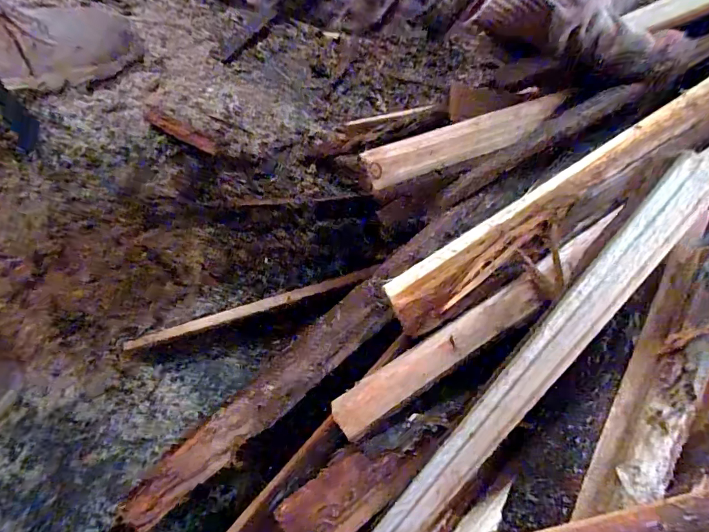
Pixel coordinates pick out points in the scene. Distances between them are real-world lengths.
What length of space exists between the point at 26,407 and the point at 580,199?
15.66 inches

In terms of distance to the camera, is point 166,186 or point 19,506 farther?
point 166,186

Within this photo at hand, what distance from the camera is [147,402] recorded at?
0.33m

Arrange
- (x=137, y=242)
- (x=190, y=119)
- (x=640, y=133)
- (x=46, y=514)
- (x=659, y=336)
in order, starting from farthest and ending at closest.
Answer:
(x=190, y=119)
(x=137, y=242)
(x=46, y=514)
(x=640, y=133)
(x=659, y=336)

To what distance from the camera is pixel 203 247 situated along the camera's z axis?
0.39 metres

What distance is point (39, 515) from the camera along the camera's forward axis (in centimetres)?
30.6

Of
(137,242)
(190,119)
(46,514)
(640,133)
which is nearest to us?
(640,133)

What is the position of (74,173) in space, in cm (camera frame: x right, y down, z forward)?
(-24.3, -8.0, 38.5)

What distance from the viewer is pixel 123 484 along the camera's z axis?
1.031ft

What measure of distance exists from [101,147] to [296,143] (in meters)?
0.17

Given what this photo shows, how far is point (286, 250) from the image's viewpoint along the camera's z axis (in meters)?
0.38

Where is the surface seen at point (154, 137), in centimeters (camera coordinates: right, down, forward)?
(-18.5, -11.9, 41.0)

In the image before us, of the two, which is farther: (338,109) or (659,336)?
(338,109)

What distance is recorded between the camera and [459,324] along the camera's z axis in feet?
0.73

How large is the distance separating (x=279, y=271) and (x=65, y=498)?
0.721 feet

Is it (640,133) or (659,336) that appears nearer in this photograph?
(659,336)

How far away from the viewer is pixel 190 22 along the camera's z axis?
484 mm

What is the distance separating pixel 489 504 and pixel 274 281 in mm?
236

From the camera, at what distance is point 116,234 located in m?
0.38

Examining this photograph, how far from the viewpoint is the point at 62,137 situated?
396 mm

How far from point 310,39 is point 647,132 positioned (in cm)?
37.1

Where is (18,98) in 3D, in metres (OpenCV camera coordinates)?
(-0.305, -0.152, 0.402)

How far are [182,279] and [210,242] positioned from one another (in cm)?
4.1
